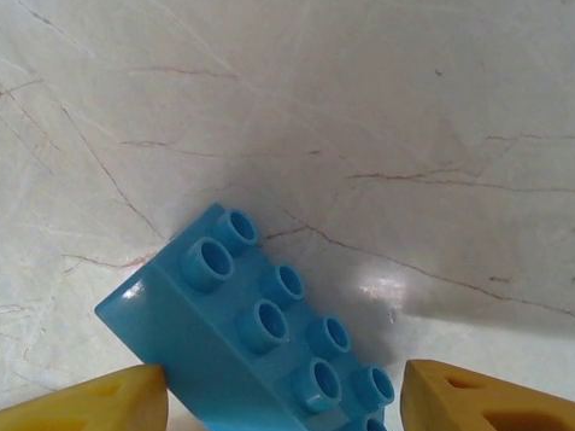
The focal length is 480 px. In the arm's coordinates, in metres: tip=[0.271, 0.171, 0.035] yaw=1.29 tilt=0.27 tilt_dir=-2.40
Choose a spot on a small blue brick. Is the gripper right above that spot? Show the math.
Small blue brick: at (265, 370)
Where the gripper would land: (282, 388)
Offset right in the picture ≈ -0.003 m
Offset up in the picture ≈ 0.006 m
Picture right, in the arm's axes = (cos(yaw), sin(yaw)) = (cos(1.29), sin(1.29)) = (0.277, 0.961)
Picture up, in the arm's axes = (-sin(yaw), cos(yaw)) = (-0.961, 0.277)
Move = offset right · picture right + offset up · picture up = -0.003 · (0.277, 0.961) + 0.006 · (-0.961, 0.277) = (-0.007, -0.001) m
Target = tip + move = (0.271, 0.171) + (-0.007, -0.001) = (0.264, 0.170) m
Length of the move = √((-0.007)² + (-0.001)²) = 0.007 m
Lined up (within 0.02 m)? 0.007 < 0.02, so yes
